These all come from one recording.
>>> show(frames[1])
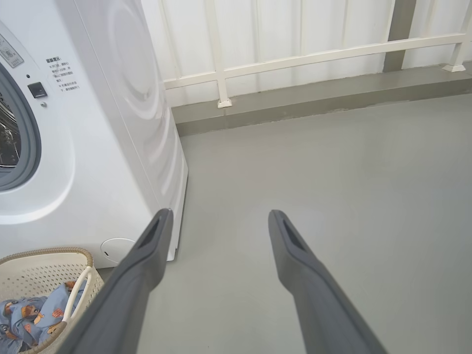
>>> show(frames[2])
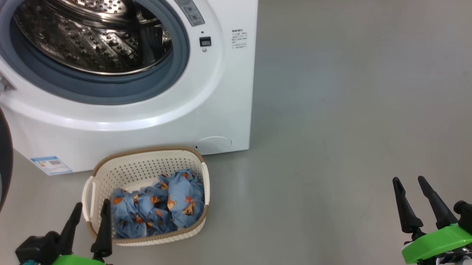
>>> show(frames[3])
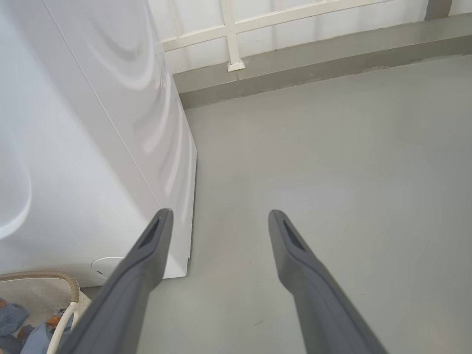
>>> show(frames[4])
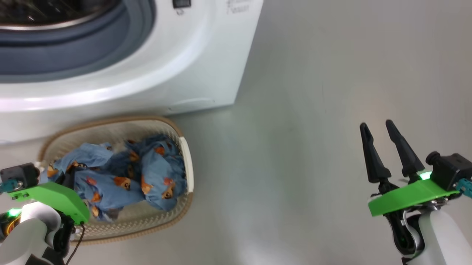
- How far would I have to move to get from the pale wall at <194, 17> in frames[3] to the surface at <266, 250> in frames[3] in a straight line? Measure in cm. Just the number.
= 91.0
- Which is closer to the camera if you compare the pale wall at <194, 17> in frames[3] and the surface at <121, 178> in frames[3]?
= surface at <121, 178> in frames[3]
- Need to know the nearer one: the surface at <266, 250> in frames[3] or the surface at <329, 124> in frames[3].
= surface at <266, 250> in frames[3]
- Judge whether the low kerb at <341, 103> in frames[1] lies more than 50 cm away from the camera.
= yes
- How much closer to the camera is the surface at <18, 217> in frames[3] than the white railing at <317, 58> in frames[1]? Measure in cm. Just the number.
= 81.1
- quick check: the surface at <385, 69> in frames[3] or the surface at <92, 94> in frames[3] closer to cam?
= surface at <92, 94> in frames[3]
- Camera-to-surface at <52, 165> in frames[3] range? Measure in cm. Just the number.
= 24.7
